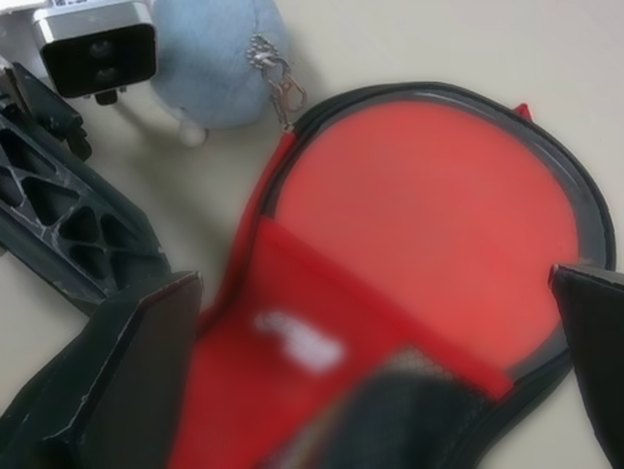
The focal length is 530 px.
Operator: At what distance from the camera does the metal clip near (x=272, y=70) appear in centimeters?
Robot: 25.3 centimetres
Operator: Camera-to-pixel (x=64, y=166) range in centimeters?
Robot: 14.1 centimetres
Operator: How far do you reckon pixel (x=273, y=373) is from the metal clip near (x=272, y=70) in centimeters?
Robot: 14.1 centimetres
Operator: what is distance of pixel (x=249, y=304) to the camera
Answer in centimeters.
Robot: 21.9 centimetres
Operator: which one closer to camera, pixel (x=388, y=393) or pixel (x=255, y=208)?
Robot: pixel (x=388, y=393)
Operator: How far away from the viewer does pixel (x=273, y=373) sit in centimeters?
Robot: 20.3 centimetres
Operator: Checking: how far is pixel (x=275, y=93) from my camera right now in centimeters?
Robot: 26.6 centimetres
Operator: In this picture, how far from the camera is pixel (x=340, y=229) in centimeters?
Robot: 25.3 centimetres
